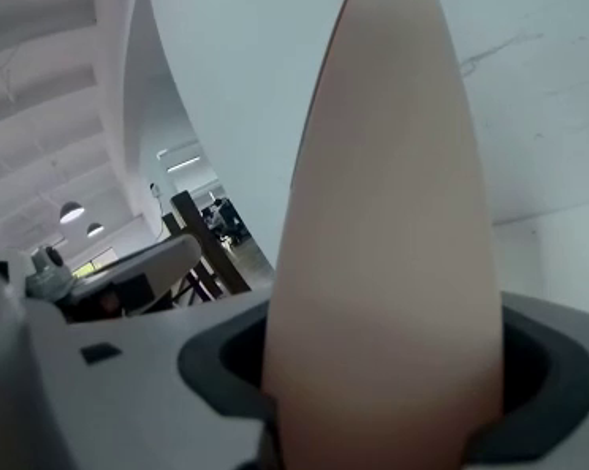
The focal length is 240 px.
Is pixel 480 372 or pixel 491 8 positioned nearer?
pixel 480 372

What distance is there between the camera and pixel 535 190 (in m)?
0.250

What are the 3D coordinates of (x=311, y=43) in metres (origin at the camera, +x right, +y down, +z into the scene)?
(0.008, -0.383, 0.395)

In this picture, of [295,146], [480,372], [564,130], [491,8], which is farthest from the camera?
[295,146]

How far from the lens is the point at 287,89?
0.509 meters

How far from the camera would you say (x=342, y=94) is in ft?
0.288

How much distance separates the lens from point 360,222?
75 millimetres

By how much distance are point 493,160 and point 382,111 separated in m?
0.343

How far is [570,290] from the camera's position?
0.629 ft

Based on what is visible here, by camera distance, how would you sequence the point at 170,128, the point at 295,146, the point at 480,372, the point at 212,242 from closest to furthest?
the point at 480,372 < the point at 295,146 < the point at 212,242 < the point at 170,128

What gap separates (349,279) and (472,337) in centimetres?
4.0

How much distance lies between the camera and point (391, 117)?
7.9 centimetres

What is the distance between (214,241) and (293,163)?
5.768 ft

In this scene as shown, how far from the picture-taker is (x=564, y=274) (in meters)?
0.207

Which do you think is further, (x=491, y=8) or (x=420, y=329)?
(x=491, y=8)

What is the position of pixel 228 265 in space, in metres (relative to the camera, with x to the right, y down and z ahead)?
(-0.588, 0.275, 2.295)

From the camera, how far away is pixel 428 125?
0.074m

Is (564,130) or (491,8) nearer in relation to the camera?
(491,8)

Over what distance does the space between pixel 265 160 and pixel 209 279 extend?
3.078 m

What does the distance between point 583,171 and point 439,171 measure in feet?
1.253

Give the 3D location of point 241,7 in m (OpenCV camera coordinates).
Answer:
(-0.189, -0.565, 0.470)

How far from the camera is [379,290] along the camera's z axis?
0.068 meters

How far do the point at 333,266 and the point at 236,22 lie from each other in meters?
0.737
